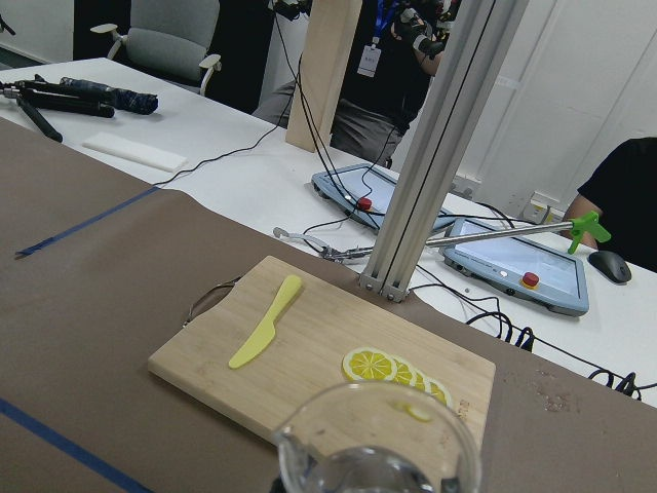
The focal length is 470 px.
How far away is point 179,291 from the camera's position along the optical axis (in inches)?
22.94

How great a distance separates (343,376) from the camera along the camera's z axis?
0.509m

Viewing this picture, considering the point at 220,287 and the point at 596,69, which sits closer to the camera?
the point at 220,287

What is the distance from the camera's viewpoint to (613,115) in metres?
2.143

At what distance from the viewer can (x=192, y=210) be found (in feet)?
2.409

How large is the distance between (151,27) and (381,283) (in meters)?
2.303

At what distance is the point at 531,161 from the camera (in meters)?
2.357

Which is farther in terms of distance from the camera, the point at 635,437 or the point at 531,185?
the point at 531,185

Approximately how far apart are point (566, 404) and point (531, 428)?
0.256 feet

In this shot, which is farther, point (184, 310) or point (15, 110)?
point (15, 110)

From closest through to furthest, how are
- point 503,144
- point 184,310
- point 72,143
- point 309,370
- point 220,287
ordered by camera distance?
point 309,370 < point 184,310 < point 220,287 < point 72,143 < point 503,144

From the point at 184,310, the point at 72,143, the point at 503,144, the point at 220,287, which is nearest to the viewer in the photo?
the point at 184,310

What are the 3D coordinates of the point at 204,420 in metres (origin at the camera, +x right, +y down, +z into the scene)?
(-0.118, 0.166, 0.448)

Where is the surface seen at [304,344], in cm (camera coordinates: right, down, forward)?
(-2.9, 11.2, 53.4)

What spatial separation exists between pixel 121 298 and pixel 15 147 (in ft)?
1.340

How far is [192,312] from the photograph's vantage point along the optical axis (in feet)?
1.821

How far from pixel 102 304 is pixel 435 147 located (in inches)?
16.51

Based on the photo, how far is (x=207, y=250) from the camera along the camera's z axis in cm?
66.3

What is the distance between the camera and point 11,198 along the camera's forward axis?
25.81 inches

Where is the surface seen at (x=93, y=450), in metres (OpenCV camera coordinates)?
(-0.199, 0.174, 0.400)

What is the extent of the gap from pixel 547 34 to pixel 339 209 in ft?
5.353

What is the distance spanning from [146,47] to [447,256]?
2105mm

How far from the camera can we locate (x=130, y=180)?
76.7cm
